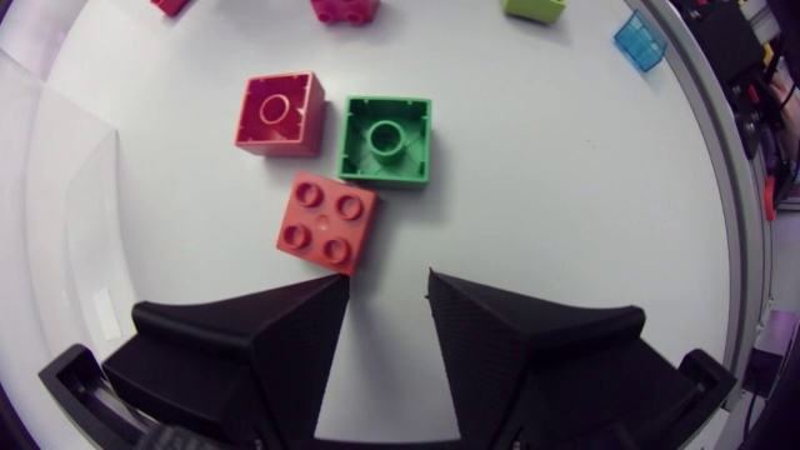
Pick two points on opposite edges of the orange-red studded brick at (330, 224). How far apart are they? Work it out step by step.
Physical size ≈ 3.3 cm
Edges: (285, 211), (368, 236)
Apparent size = √((368 − 285)² + (236 − 211)²) = 87 px
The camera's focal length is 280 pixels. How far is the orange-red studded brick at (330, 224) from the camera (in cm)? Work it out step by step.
Distance from the camera = focal length × physical size ÷ apparent size = 280 × 3.3 ÷ 87 = 10.6 cm
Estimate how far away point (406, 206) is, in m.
0.117
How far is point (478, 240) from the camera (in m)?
0.114
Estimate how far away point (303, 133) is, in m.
0.100
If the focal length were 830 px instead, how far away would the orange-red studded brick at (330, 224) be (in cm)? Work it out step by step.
Distance from the camera = focal length × physical size ÷ apparent size = 830 × 3.3 ÷ 87 = 31.5 cm
